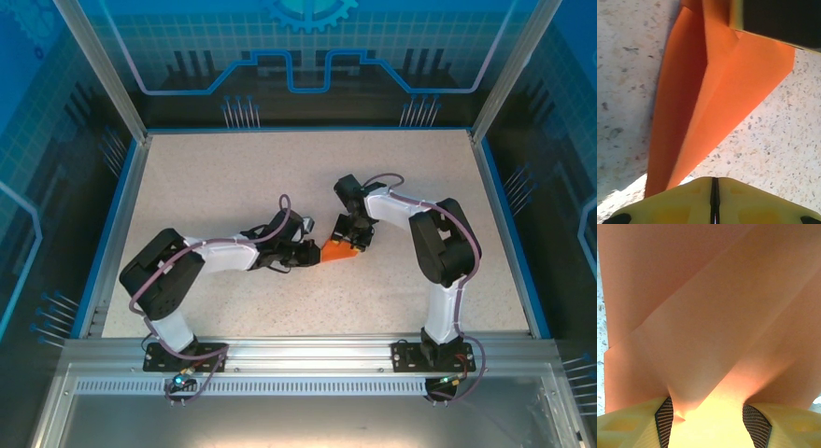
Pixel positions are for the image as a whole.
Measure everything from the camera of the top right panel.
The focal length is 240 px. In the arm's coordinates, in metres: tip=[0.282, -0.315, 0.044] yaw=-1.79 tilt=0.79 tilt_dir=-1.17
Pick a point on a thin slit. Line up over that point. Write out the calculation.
Thin slit: at (713, 190)
Going straight down, the gripper lands at: (675, 167)
Error right in the image: about -0.009 m, ignoring height (the point only appears right of the landing spot because of the viewpoint)
Error up in the image: about 0.005 m, ignoring height (the point only appears below the landing spot because of the viewpoint)
Image right, in the arm's axes = (cos(yaw), sin(yaw)) = (cos(-1.79), sin(-1.79)) = (-0.217, -0.976)
Image up, in the arm's axes = (-sin(yaw), cos(yaw)) = (0.976, -0.217)
Move = error right * image right + error up * image up = -0.009 * (-0.217, -0.976) + 0.005 * (0.976, -0.217) = (0.007, 0.008) m
Target = tip + move = (0.282, -0.315) + (0.007, 0.008) = (0.289, -0.307) m
Length of the move = sqrt(0.007^2 + 0.008^2) = 0.011 m
Lined up before moving (within 0.02 m)? 0.011 < 0.02, so yes
